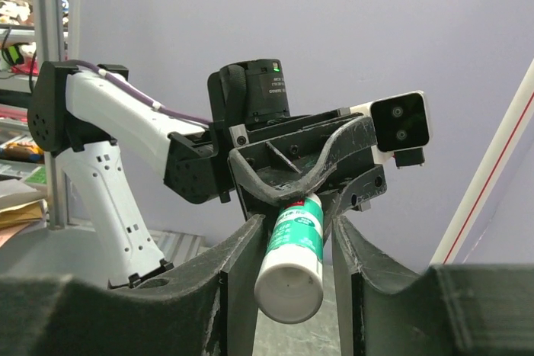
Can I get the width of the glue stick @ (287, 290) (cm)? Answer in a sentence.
Width-wise, the glue stick @ (287, 290) comes in at 1.9 centimeters.

